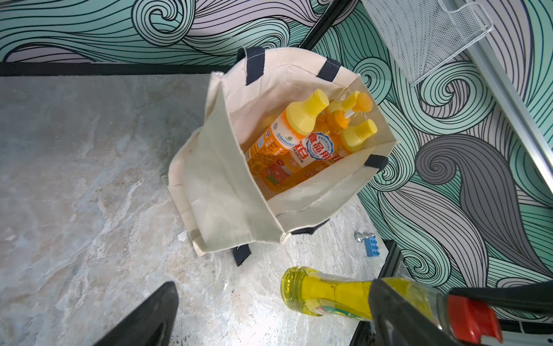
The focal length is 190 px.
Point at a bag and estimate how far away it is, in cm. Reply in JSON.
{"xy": [227, 214], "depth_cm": 23.3}
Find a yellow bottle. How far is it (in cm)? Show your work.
Location: (292, 125)
Opposite edges: (275, 120), (297, 143)
Apparent size = sqrt((297 - 275)**2 + (143 - 120)**2) = 32 px
True size ~ 5.2 cm
Depth = focal length * true size / apparent size = 190 * 5.2 / 32 = 30.9 cm
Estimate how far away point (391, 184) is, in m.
0.676
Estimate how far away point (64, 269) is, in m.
0.246
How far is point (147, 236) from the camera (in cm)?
30.6
